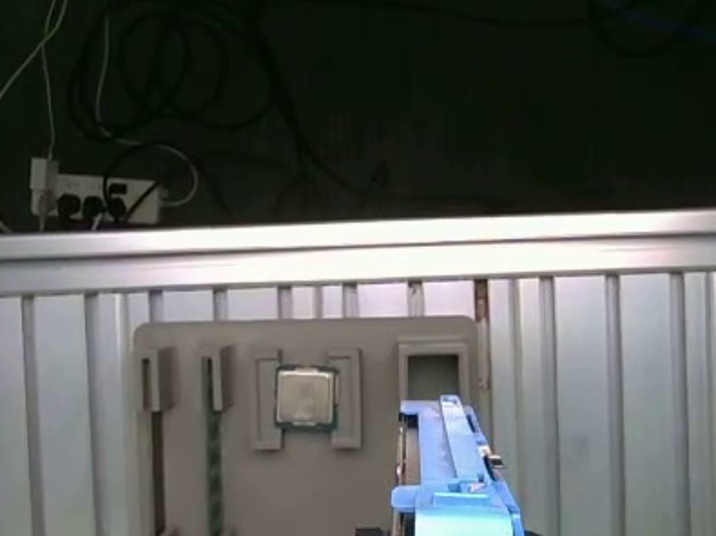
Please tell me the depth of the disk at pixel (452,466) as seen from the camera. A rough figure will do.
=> roughly 16 centimeters
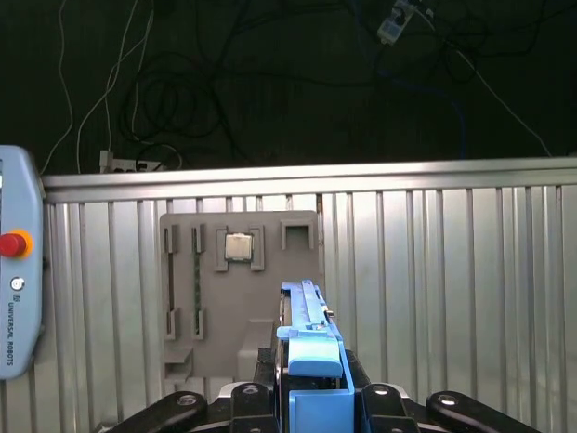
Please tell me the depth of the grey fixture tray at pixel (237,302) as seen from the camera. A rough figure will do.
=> roughly 48 centimeters
